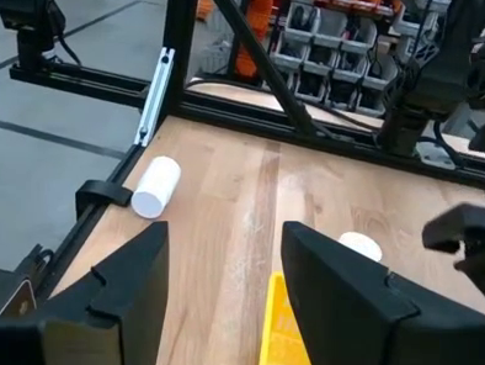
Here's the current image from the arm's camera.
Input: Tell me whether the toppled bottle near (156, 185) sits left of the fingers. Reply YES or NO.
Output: YES
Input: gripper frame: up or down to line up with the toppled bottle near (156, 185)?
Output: down
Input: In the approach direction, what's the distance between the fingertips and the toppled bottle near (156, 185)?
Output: about 29.9 cm
